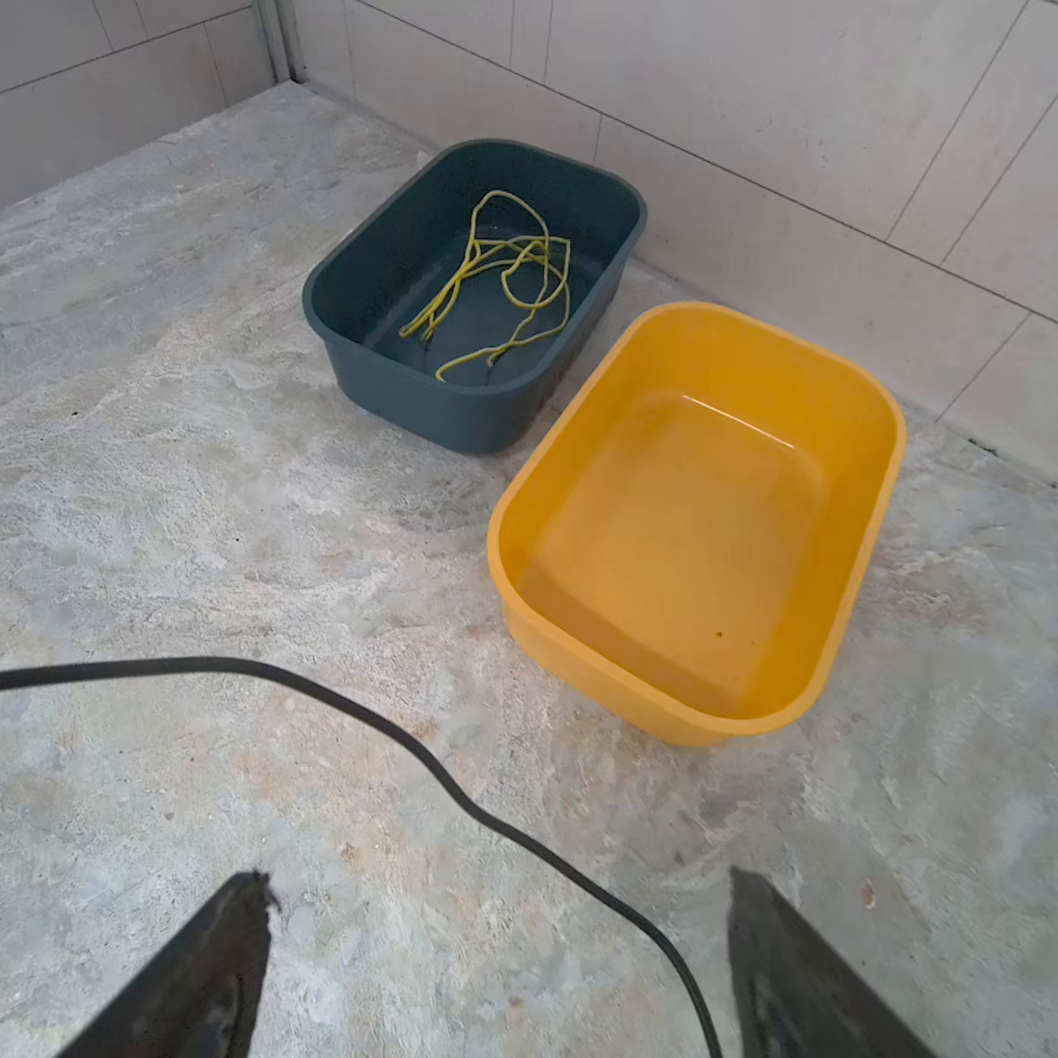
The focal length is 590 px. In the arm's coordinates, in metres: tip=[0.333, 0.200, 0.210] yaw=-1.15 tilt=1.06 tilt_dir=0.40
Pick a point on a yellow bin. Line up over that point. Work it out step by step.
Yellow bin: pixel (685, 523)
Going straight down, the gripper lands at: (468, 967)
Gap right in the picture ≈ 0.130 m
Gap up in the picture ≈ 0.216 m
Picture right, in the arm's axes = (cos(yaw), sin(yaw)) = (cos(-1.15), sin(-1.15)) = (0.408, -0.913)
Picture up, in the arm's axes = (-sin(yaw), cos(yaw)) = (0.913, 0.408)
Move = gap right × picture right + gap up × picture up = 0.130 × (0.408, -0.913) + 0.216 × (0.913, 0.408) = (0.250, -0.031) m
Goal = tip + move = (0.333, 0.200) + (0.250, -0.031) = (0.583, 0.169) m
Length of the move = √(0.250² + (-0.031)²) = 0.252 m
Lined up already (within 0.02 m)? 0.252 ≥ 0.02, so no
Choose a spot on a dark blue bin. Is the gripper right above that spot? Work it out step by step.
Dark blue bin: pixel (368, 288)
Going straight down, the gripper lands at: (468, 967)
Gap right in the picture ≈ -0.079 m
Gap up in the picture ≈ 0.377 m
Picture right, in the arm's axes = (cos(yaw), sin(yaw)) = (cos(-1.15), sin(-1.15)) = (0.408, -0.913)
Picture up, in the arm's axes = (-sin(yaw), cos(yaw)) = (0.913, 0.408)
Move = gap right × picture right + gap up × picture up = -0.079 × (0.408, -0.913) + 0.377 × (0.913, 0.408) = (0.312, 0.226) m
Goal = tip + move = (0.333, 0.200) + (0.312, 0.226) = (0.645, 0.426) m
Length of the move = √(0.312² + 0.226²) = 0.385 m
Lined up (within 0.02 m)? 0.385 ≥ 0.02, so no
